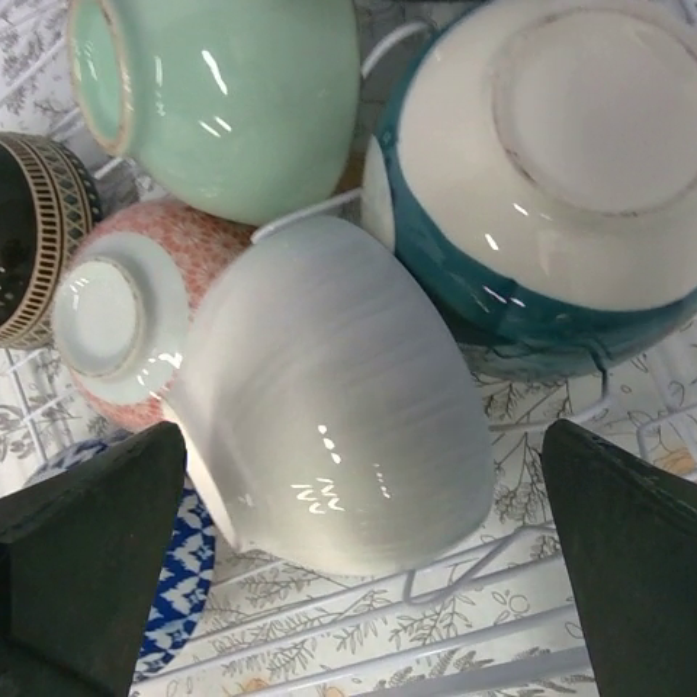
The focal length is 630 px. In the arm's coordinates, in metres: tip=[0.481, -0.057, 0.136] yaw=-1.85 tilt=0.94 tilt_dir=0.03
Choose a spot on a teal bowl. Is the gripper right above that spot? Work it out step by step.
Teal bowl: pixel (572, 160)
Where the gripper would land: (375, 429)
Offset right in the picture ≈ 0.047 m
Offset up in the picture ≈ 0.064 m
Picture right, in the arm's axes = (cos(yaw), sin(yaw)) = (cos(-1.85), sin(-1.85)) = (-0.276, -0.961)
Picture up, in the arm's axes = (-sin(yaw), cos(yaw)) = (0.961, -0.276)
Move = offset right * picture right + offset up * picture up = 0.047 * (-0.276, -0.961) + 0.064 * (0.961, -0.276) = (0.049, -0.063) m
Target = tip + move = (0.481, -0.057) + (0.049, -0.063) = (0.530, -0.120) m
Length of the move = sqrt(0.049^2 + (-0.063)^2) = 0.080 m
Lined up (within 0.02 m)? 0.080 >= 0.02, so no
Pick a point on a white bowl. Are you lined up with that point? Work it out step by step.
White bowl: pixel (340, 407)
Where the gripper would land: (375, 429)
Offset right in the picture ≈ -0.008 m
Offset up in the picture ≈ 0.006 m
Picture right, in the arm's axes = (cos(yaw), sin(yaw)) = (cos(-1.85), sin(-1.85)) = (-0.276, -0.961)
Picture up, in the arm's axes = (-sin(yaw), cos(yaw)) = (0.961, -0.276)
Move = offset right * picture right + offset up * picture up = -0.008 * (-0.276, -0.961) + 0.006 * (0.961, -0.276) = (0.008, 0.006) m
Target = tip + move = (0.481, -0.057) + (0.008, 0.006) = (0.489, -0.051) m
Length of the move = sqrt(0.008^2 + 0.006^2) = 0.010 m
Lined up (within 0.02 m)? 0.010 < 0.02, so yes
